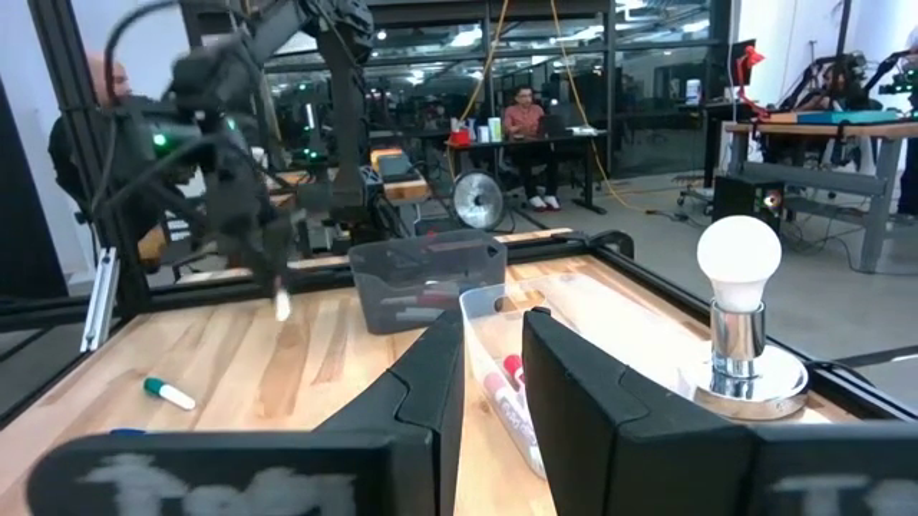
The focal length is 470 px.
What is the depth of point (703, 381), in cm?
39.6
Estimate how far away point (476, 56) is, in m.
3.858
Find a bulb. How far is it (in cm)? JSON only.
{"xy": [737, 244], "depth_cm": 35.8}
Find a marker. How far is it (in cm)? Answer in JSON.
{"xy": [158, 387], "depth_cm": 46.9}
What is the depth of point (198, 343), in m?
0.584
